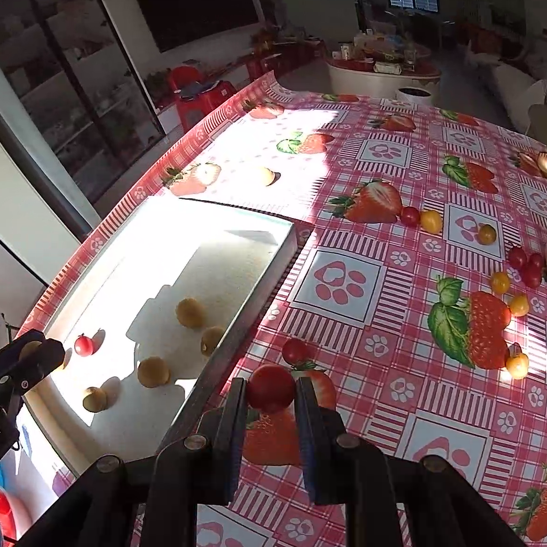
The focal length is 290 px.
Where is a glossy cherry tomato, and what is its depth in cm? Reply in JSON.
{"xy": [84, 346], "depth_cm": 25.1}
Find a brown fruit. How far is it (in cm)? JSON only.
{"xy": [154, 374], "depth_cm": 21.9}
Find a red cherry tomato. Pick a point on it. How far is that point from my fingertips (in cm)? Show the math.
Where the fingertips would meet: at (271, 394), depth ≈ 12.9 cm
Red cherry tomato: at (269, 391), depth ≈ 11.7 cm
Ahead = object depth - fingertip depth = 11.7 - 12.9 = -1.2 cm
Right of the fingertips ≈ -0.1 cm
Down from the fingertips ≈ -0.5 cm
Total distance = √(ahead² + right² + down²) = √((-1.2)² + (-0.1)² + (-0.5)²) = 1.3 cm
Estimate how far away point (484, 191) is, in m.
0.272
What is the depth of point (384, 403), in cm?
19.2
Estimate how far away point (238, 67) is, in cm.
208.6
